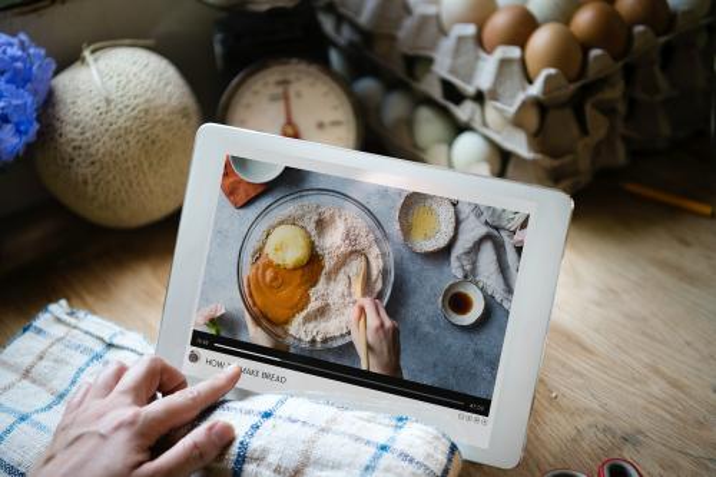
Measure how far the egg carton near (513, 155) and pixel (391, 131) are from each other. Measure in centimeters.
roughly 11.9 cm

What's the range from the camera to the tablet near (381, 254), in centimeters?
roughly 74.6 cm

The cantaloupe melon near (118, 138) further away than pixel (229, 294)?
yes

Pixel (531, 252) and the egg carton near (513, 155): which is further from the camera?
the egg carton near (513, 155)

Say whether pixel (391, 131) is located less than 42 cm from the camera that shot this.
no

